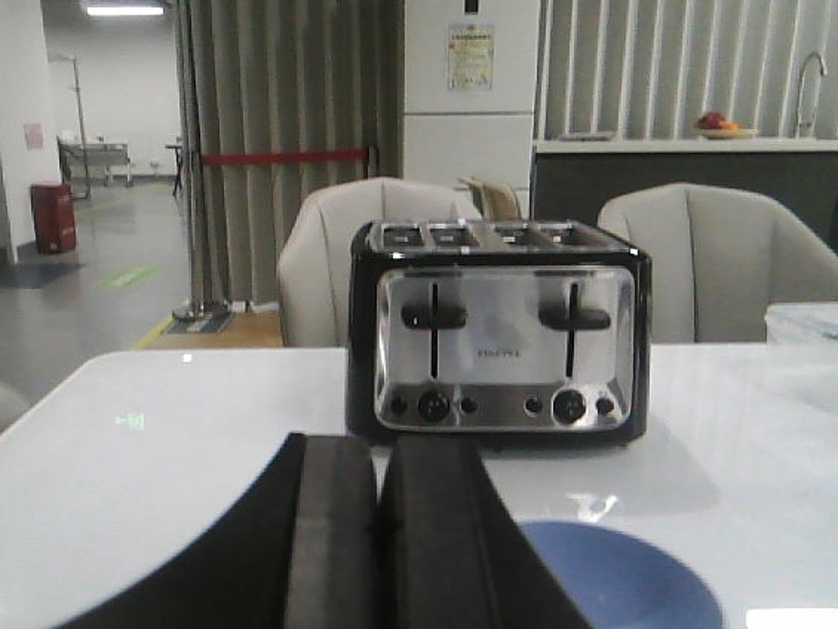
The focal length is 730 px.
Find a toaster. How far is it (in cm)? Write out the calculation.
Location: (497, 330)
Endpoints: (349, 330), (649, 332)
Size in pixels = √((649 − 349)² + (332 − 330)²) = 300 px
Real size ≈ 25.4 cm
Distance = focal length × real size / size in pixels = 730 × 25.4 / 300 = 61.8 cm
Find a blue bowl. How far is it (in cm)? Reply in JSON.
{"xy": [645, 604], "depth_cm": 39.6}
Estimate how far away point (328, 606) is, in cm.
7.7
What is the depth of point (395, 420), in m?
0.62
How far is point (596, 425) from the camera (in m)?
0.62
